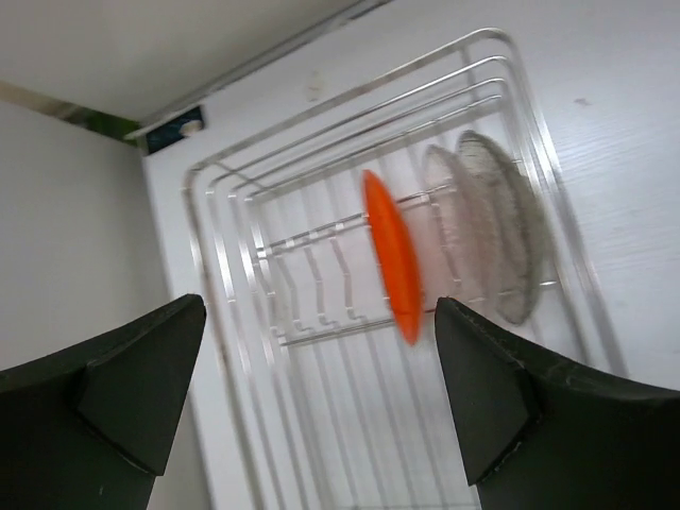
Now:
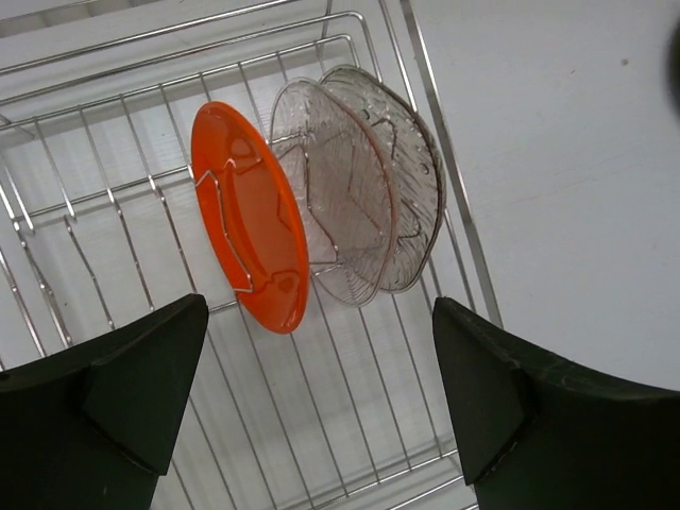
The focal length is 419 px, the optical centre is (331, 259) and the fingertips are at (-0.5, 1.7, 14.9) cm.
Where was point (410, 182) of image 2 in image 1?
[505, 224]
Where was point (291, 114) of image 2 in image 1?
[434, 171]
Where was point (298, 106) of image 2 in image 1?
[436, 166]
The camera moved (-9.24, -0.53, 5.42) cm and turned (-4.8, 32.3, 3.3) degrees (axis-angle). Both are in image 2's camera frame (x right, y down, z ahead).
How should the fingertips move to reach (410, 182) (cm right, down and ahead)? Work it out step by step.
In image 1: (505, 224)
Lens distortion: small
With the camera's turn undone = (505, 224) rotated by (4.8, -32.3, -3.3) degrees = (256, 188)
Disparity in x = 256 − 410 = -154 px
Pixels from centre = 256 − 331 = -75 px
Depth = (focal length × move right − pixels from centre × move ahead) / disparity = (419 × (-9.24) − (-75) × 5.42) / (-154) = (-3871.56 − (-406.5)) / (-154) = -3465.06 / (-154) = 22.5 cm
Right of the camera = (x − centre x) × depth / focal length = (410 − 331) × 22.5 / 419 = 4.2 cm
Down from the camera = (y − centre y) × depth / focal length = (182 − 259) × 22.5 / 419 = -4.1 cm
From the fingertips = (right, down, depth) − fingertips = (4.2, -4.1, 22.5) − (-0.5, 1.7, 14.9) = (4.7, -5.8, 7.6) cm
Between the fingers? no
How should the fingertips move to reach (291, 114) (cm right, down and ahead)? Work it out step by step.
In image 1: (434, 171)
Lens distortion: small
With the camera's turn undone = (434, 171) rotated by (4.8, -32.3, -3.3) degrees = (184, 131)
Disparity in x = 184 − 291 = -107 px
Pixels from centre = 184 − 331 = -147 px
Depth = (focal length × move right − pixels from centre × move ahead) / disparity = (419 × (-9.24) − (-147) × 5.42) / (-107) = (-3871.56 − (-796.74)) / (-107) = -3074.82 / (-107) = 28.7 cm
Right of the camera = (x − centre x) × depth / focal length = (291 − 331) × 28.7 / 419 = -2.7 cm
Down from the camera = (y − centre y) × depth / focal length = (114 − 259) × 28.7 / 419 = -9.9 cm
From the fingertips = (right, down, depth) − fingertips = (-2.7, -9.9, 28.7) − (-0.5, 1.7, 14.9) = (-2.2, -11.6, 13.8) cm
Between the fingers? no
